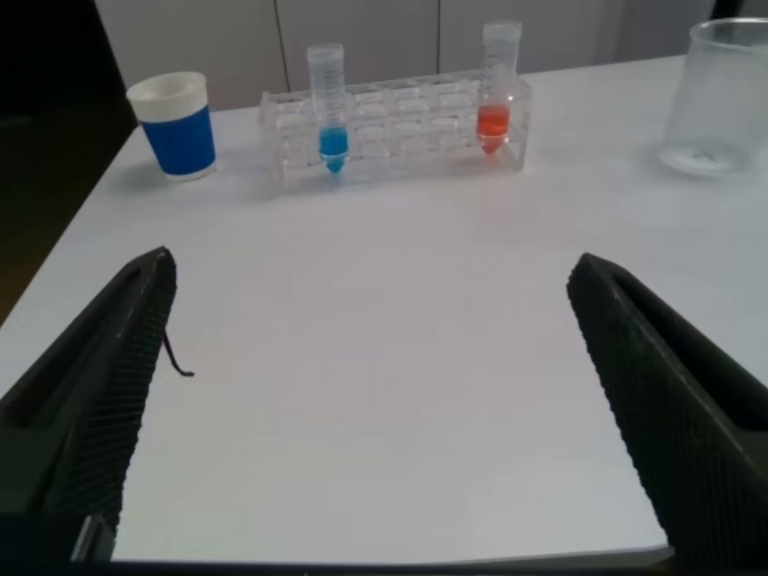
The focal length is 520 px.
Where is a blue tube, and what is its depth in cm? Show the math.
Pixel: (332, 111)
Edges: (324, 43), (332, 173)
Apparent span = √((332 − 324)² + (173 − 43)²) = 130 px
Physical span ≈ 11.1 cm
Distance from the camera = focal length × physical span / apparent span = 520 × 11.1 / 130 = 44.4 cm
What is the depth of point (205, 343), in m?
0.354
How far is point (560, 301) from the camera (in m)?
0.343
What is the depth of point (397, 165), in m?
0.489
